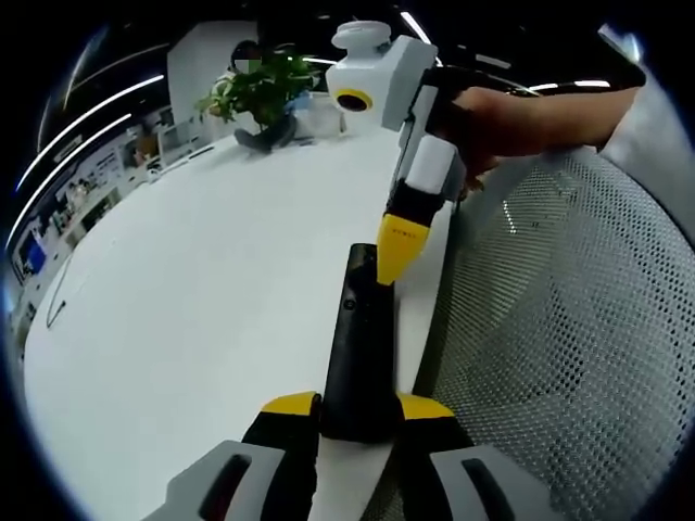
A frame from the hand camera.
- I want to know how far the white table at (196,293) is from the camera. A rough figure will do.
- I'd estimate 18 cm.
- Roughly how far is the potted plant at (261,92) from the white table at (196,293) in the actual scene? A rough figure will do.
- Around 59 cm, point to point.
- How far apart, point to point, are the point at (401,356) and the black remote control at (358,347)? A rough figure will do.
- Roughly 3 cm in a straight line.
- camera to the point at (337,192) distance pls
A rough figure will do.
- I'd say 30 cm.
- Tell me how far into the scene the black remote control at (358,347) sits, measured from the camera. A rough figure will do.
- 12 cm.
